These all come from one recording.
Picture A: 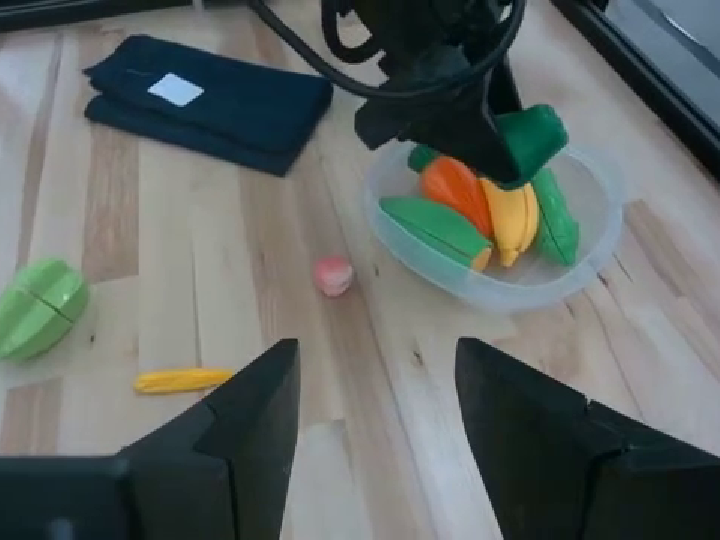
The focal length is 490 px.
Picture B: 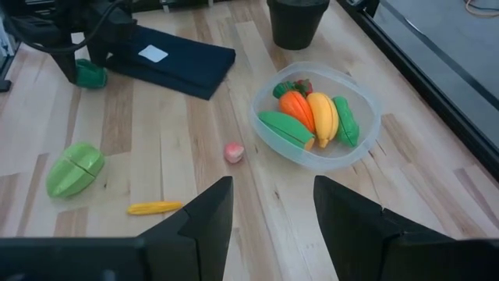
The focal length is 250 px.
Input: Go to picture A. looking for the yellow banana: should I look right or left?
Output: right
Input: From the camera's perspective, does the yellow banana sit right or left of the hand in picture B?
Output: right
